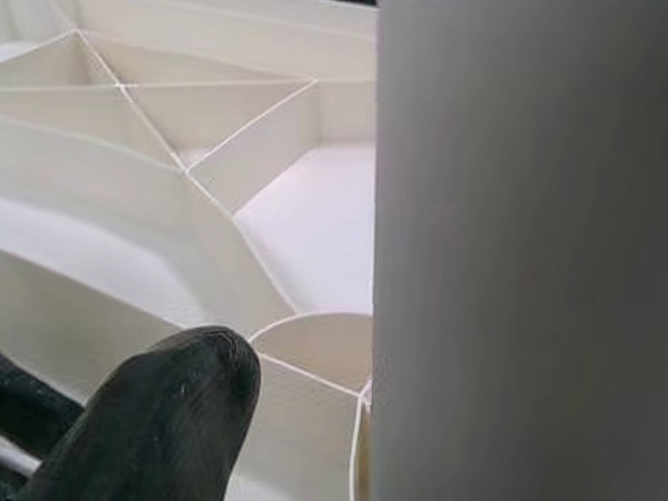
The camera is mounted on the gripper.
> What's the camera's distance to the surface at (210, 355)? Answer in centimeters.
The surface at (210, 355) sits about 8.4 centimeters away.
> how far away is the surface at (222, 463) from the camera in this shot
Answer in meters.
I'd say 0.078 meters.
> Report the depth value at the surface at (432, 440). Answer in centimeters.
I'd estimate 6.2 centimeters.
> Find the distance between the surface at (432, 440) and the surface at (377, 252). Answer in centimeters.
Roughly 2.0 centimeters.
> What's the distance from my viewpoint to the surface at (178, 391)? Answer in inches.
2.9 inches, roughly.
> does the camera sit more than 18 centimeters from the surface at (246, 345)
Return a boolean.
False
